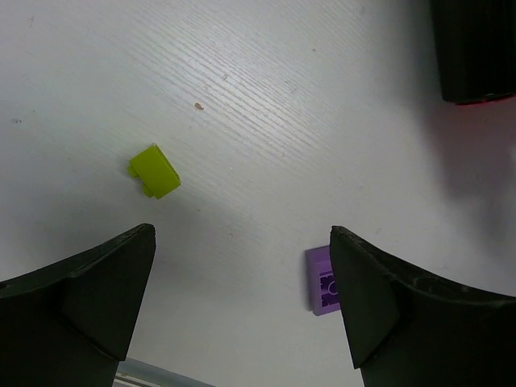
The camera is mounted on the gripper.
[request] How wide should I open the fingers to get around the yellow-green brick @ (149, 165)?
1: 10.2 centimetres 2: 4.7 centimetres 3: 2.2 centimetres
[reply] 3
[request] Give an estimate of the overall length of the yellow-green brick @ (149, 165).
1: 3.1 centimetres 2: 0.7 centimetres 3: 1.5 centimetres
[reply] 1
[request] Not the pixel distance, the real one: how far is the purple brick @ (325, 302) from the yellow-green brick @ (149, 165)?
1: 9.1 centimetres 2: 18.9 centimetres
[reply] 2
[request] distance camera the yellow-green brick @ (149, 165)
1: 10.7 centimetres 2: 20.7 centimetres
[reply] 2
